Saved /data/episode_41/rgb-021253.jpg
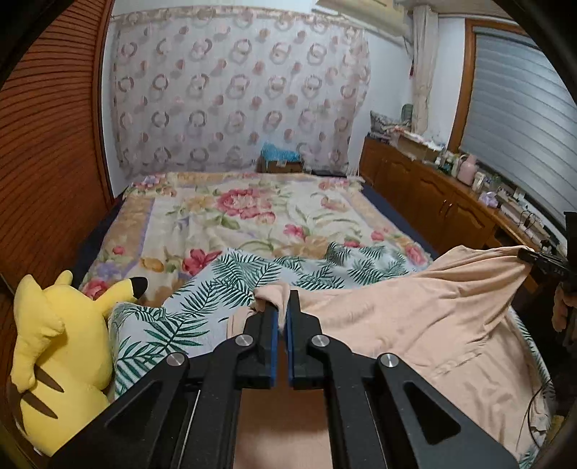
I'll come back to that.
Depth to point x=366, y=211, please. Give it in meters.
1.089 meters
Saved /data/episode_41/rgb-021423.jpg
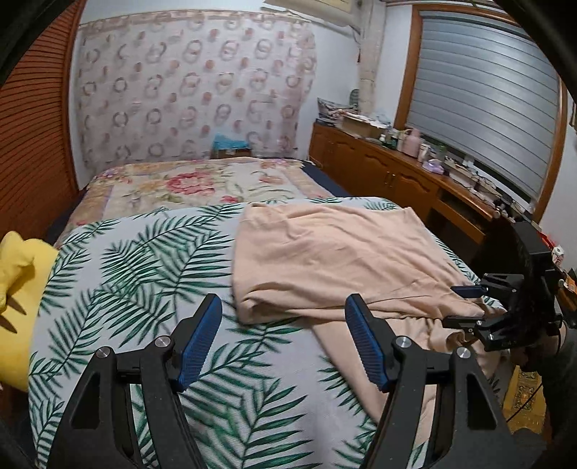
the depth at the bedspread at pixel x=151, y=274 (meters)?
0.212 meters
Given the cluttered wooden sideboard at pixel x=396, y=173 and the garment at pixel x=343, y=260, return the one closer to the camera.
the garment
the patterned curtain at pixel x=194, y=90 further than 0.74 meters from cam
yes
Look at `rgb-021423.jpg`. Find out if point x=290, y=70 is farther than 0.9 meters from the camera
yes
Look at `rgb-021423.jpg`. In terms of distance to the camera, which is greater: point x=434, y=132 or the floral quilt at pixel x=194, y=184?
point x=434, y=132
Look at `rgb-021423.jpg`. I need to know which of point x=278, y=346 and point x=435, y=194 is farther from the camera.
point x=435, y=194
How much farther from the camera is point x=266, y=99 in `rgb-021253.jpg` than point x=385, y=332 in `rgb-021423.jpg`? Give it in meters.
1.457 meters
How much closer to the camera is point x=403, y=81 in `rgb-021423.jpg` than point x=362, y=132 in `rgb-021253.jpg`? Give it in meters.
0.512 meters
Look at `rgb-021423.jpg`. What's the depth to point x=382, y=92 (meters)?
1.632 meters
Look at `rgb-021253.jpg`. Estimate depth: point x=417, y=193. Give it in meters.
1.434 meters
